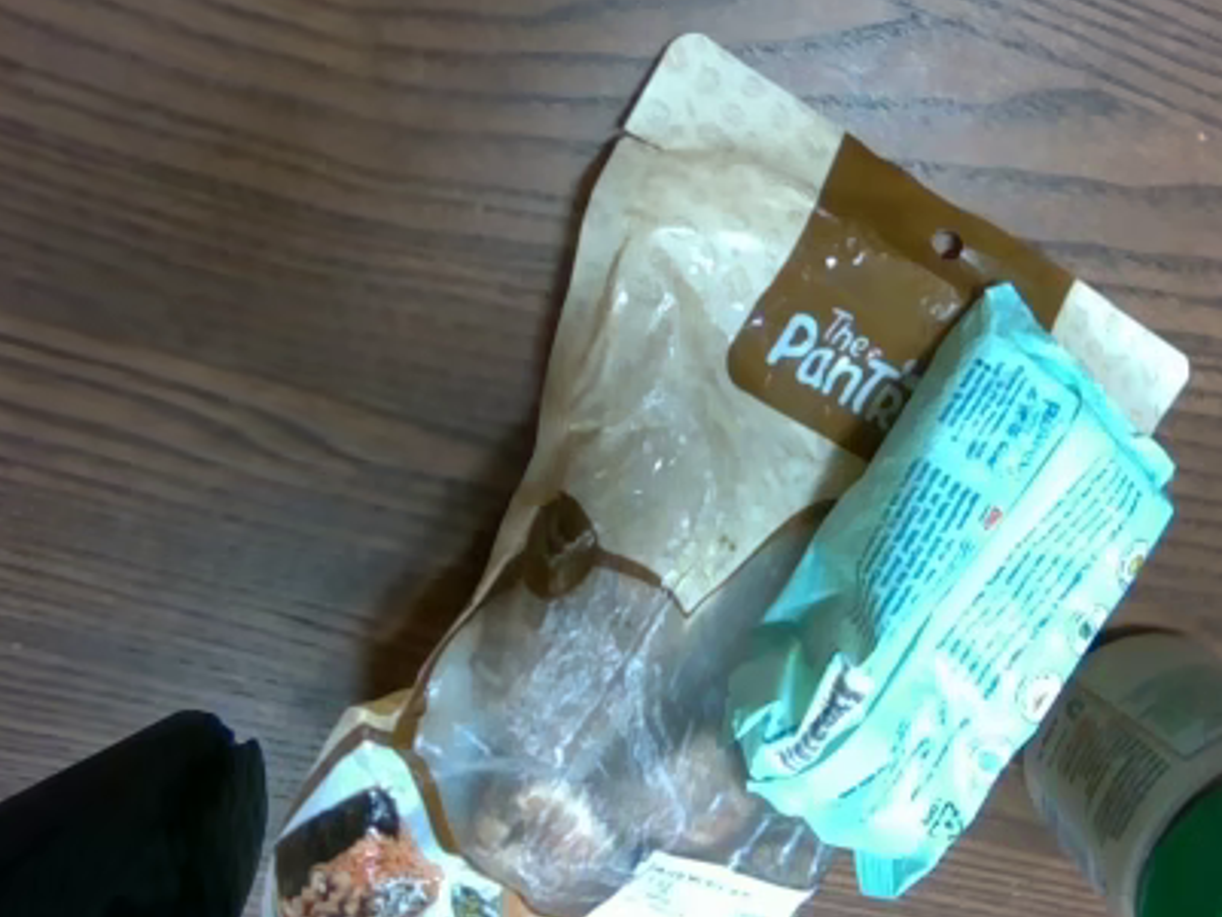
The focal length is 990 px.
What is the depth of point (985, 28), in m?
0.223
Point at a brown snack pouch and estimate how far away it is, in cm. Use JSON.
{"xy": [528, 814], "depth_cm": 22.5}
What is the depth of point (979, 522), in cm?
21.3
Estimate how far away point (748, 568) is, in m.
0.221
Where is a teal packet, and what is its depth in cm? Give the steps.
Position in the image: (949, 598)
Endpoints: (803, 814), (1093, 378)
Span in the image = √((1093 - 803)² + (814 - 378)²) = 524 px
Physical span ≈ 11.6 cm
Depth = focal length · physical span / span in the image = 990 · 11.6 / 524 = 21.9 cm
